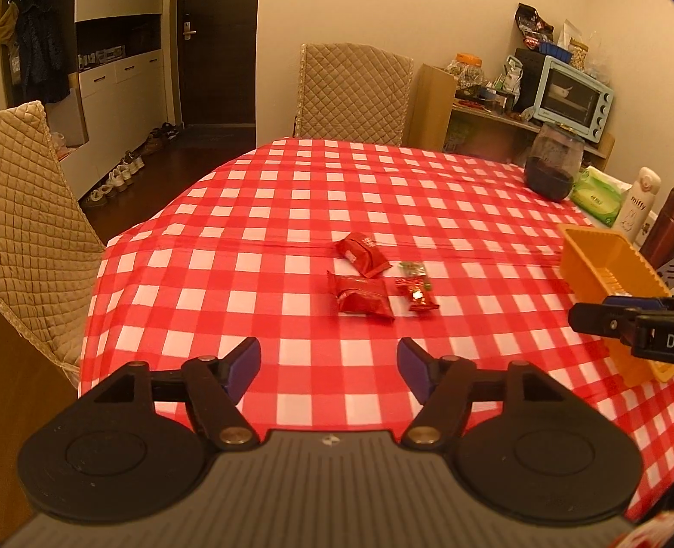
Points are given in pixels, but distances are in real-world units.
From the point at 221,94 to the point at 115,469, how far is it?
3226 millimetres

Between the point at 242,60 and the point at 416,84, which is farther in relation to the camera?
the point at 242,60

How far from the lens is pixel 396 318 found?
0.317m

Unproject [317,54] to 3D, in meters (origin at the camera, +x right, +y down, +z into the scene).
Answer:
(-0.066, -0.794, 0.967)

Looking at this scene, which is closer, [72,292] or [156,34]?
[72,292]

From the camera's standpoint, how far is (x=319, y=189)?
1.602ft

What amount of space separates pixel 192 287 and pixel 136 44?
2.886m

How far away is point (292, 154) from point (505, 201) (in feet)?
1.375

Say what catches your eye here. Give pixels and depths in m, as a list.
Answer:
- small red foil candy [418,294]: 0.319 m
- table [295,199]: 0.463 m

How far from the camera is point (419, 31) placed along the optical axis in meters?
1.059

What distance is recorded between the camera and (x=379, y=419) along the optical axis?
0.238m

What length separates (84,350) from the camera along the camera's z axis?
27.8 cm

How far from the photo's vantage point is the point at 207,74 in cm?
241.3

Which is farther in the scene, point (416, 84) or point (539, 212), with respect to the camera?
point (416, 84)

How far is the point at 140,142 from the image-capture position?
2178mm

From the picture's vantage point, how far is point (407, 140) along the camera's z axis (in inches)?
55.17

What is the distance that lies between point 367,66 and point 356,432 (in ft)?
4.105

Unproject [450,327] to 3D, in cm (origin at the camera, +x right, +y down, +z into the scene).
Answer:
(11.8, 5.6, 31.5)
